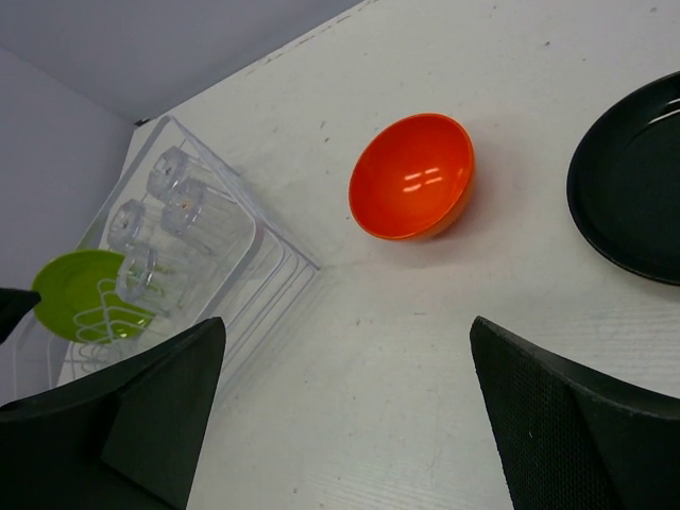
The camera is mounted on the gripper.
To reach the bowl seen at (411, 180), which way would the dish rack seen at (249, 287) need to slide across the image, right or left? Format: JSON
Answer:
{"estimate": "right"}
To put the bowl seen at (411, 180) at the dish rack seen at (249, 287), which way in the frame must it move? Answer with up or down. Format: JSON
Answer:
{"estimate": "down"}
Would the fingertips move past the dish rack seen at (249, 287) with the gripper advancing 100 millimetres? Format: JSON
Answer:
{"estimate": false}
